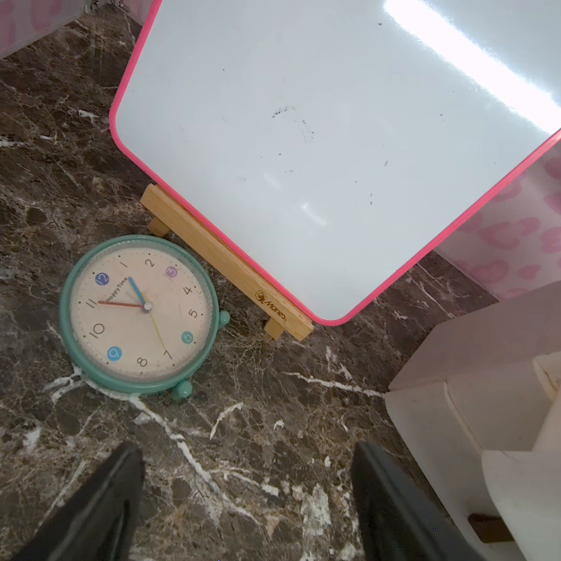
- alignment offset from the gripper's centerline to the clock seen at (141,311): left by 3 inches, then down by 2 inches
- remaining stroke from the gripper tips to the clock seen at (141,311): 6 inches
